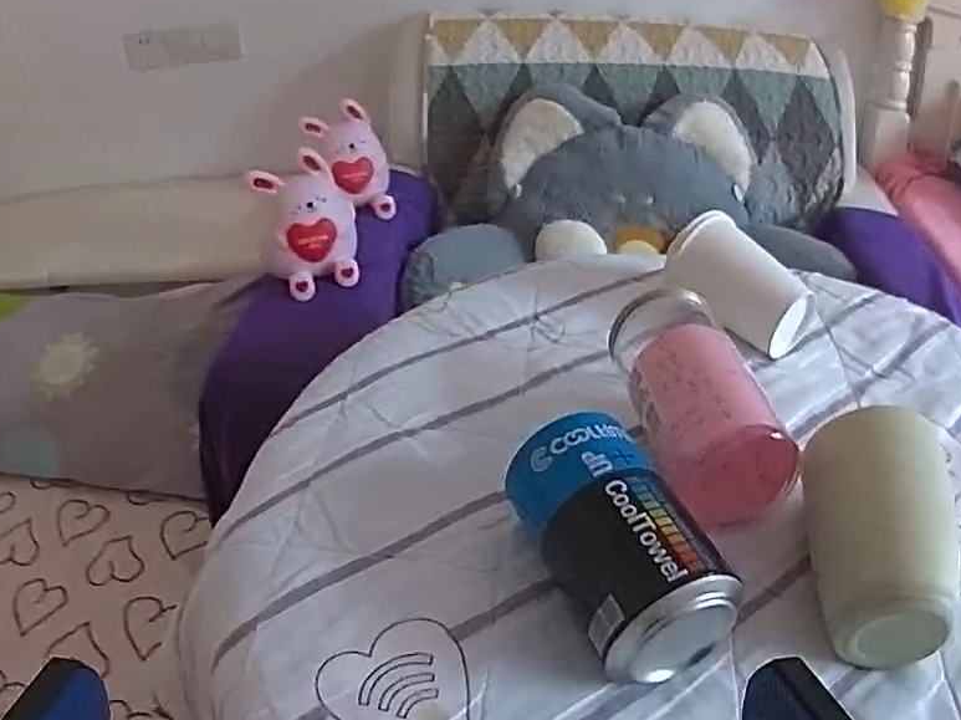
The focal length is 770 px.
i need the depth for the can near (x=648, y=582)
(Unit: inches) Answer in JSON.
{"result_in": 10.7}
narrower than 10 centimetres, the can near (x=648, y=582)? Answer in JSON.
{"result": true}
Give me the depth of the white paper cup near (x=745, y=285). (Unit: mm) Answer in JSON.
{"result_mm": 461}
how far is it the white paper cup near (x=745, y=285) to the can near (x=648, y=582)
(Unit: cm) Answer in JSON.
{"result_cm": 27.5}
